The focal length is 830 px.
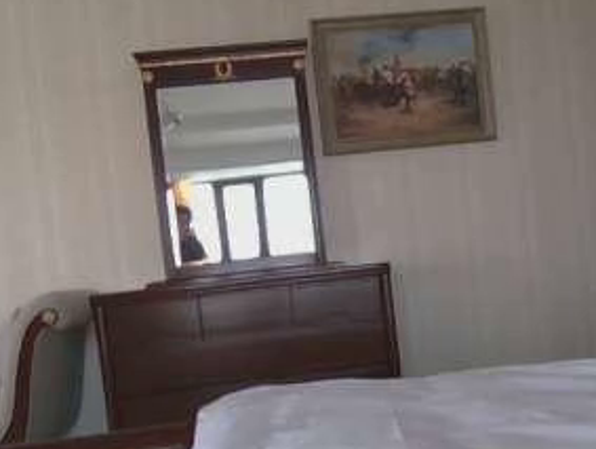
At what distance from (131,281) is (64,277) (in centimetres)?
28.5

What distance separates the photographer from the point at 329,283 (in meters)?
3.314

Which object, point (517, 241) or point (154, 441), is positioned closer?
point (154, 441)

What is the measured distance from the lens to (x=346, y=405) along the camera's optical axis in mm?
1496

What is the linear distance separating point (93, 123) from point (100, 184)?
26.6 cm

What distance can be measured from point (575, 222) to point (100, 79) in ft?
7.357

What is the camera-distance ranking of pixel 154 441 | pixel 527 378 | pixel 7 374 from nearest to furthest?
pixel 527 378 < pixel 154 441 < pixel 7 374

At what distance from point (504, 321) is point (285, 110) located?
1384mm

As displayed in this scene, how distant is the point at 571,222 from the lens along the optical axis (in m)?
3.813

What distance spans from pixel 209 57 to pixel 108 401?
1.518 m

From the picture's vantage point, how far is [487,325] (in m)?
3.777

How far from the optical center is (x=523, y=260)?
3.800 m

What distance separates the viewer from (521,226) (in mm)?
3810

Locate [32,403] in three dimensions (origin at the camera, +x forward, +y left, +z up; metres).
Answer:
(3.043, 0.934, -0.641)

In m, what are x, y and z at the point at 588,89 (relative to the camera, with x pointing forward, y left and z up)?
(3.851, -1.373, 0.640)

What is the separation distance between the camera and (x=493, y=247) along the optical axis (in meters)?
3.803

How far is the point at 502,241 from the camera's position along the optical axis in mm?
3804

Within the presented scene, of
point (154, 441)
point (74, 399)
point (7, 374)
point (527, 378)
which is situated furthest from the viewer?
point (74, 399)

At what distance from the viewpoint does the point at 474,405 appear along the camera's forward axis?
1.313m

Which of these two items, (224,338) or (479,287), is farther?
(479,287)

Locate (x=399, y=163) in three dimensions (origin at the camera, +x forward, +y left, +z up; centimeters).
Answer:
(382.2, -46.9, 27.7)

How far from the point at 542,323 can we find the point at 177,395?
1702mm

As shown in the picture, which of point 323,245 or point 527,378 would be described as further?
point 323,245
